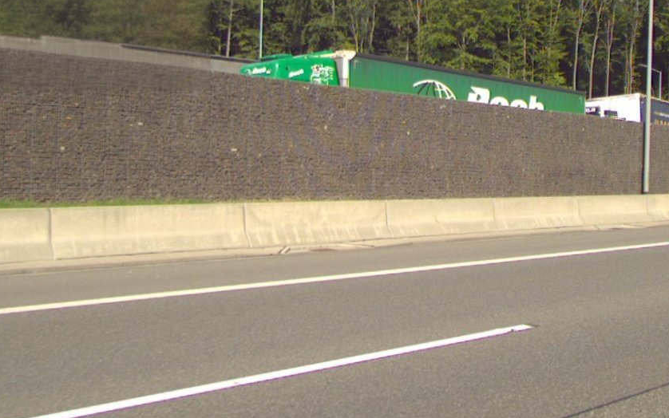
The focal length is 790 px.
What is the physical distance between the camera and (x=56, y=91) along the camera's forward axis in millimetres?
16006

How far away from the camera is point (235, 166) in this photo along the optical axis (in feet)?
61.4

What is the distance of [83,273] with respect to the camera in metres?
11.2

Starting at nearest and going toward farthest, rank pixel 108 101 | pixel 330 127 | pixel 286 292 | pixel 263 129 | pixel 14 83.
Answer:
pixel 286 292 → pixel 14 83 → pixel 108 101 → pixel 263 129 → pixel 330 127

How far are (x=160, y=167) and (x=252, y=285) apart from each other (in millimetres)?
8170

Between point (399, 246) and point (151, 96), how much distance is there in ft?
21.1

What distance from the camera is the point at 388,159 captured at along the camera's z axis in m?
21.7

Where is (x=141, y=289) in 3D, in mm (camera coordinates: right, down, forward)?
(-2325, 931, 9736)

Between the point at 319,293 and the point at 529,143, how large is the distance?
694 inches

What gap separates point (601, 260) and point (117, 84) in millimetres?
10308

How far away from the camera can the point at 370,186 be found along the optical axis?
70.0ft

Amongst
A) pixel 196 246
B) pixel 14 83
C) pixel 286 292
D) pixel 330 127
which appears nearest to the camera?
pixel 286 292

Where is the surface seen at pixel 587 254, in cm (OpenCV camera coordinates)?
(455, 77, 1410)

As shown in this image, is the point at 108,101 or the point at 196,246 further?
the point at 108,101

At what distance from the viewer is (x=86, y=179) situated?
16.5 metres

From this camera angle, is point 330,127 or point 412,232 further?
point 330,127

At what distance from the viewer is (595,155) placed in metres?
27.9

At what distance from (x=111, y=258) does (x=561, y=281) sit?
6.65 m

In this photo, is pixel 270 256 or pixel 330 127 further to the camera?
pixel 330 127

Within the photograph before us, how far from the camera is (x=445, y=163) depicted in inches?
913

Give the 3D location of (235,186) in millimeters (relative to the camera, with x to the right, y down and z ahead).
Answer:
(-2320, -527, 18755)

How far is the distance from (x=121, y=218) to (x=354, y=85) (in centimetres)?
1359

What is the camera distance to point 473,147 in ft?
78.3
